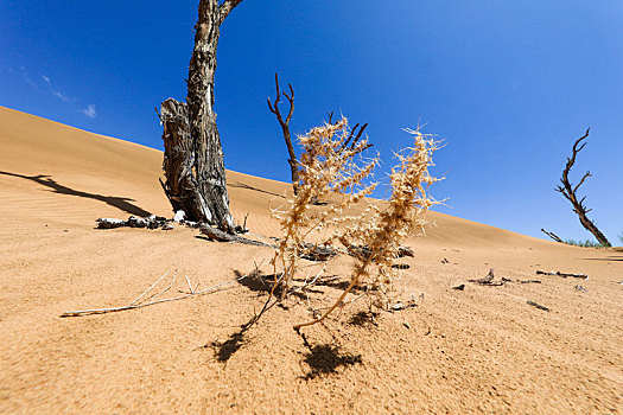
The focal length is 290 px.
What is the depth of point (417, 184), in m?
0.405
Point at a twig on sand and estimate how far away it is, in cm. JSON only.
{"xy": [153, 301], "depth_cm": 50.1}
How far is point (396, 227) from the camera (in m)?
0.418
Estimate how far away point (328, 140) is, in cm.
48.6
